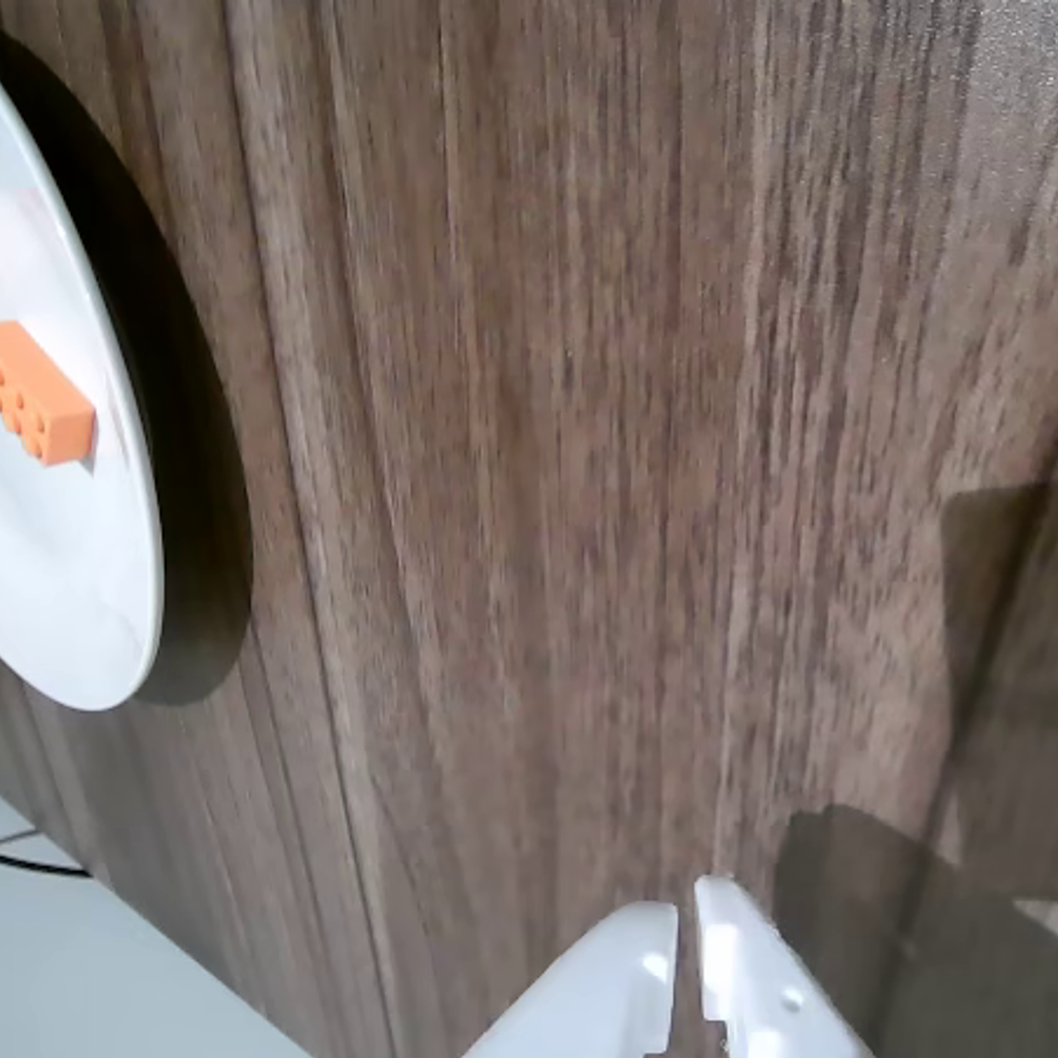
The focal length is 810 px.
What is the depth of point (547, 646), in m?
0.154
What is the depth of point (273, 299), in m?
0.165
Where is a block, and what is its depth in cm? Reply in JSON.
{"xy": [34, 392], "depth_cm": 20.5}
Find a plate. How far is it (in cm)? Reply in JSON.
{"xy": [69, 632], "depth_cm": 25.0}
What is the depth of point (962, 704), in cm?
11.0
